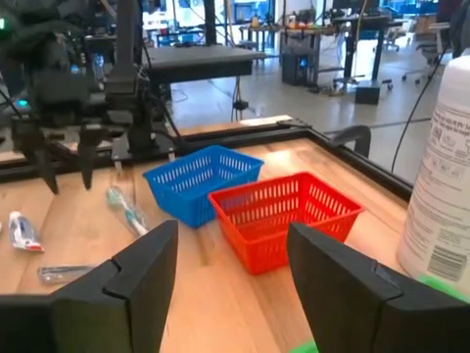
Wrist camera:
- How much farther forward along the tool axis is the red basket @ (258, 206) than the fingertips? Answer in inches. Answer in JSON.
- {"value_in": 11.7}
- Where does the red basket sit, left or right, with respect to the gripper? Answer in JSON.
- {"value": "right"}
